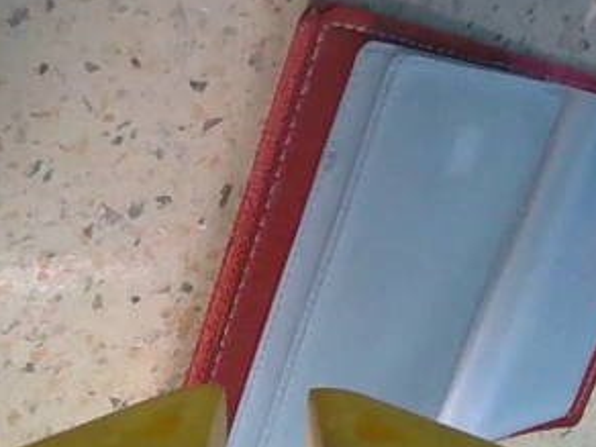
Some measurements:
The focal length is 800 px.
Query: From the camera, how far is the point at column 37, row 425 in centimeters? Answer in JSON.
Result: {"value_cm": 13.4}
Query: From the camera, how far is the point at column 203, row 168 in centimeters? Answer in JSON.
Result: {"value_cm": 13.1}
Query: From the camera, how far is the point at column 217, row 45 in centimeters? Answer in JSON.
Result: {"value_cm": 12.2}
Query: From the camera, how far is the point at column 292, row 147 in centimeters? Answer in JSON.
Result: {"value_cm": 13.1}
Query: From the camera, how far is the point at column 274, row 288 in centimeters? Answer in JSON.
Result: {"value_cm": 14.2}
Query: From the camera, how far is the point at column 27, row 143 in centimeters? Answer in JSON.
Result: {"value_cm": 11.0}
